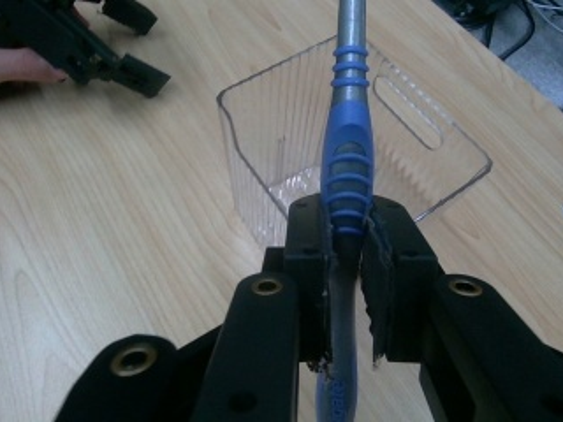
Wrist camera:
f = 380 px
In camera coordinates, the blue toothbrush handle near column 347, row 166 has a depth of 0.095 meters.
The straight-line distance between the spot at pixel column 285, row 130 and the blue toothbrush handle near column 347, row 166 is 0.157 meters.
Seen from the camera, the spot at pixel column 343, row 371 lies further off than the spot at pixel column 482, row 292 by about 0.028 meters.
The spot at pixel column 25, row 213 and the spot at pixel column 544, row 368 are 0.302 meters apart.
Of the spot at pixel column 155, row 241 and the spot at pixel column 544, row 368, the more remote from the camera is the spot at pixel column 155, row 241.
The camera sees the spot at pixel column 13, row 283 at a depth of 0.244 meters.
